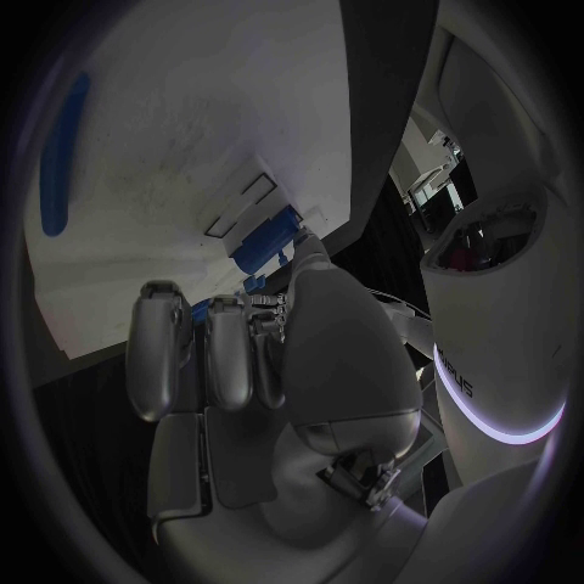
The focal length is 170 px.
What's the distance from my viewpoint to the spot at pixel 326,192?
about 6.6 inches
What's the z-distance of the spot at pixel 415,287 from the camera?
about 41.4 inches
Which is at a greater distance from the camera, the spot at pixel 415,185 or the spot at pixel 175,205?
the spot at pixel 415,185
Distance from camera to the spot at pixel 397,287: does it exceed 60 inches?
nope
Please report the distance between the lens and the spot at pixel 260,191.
about 3.8 inches
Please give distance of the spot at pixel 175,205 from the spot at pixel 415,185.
about 60.3 inches
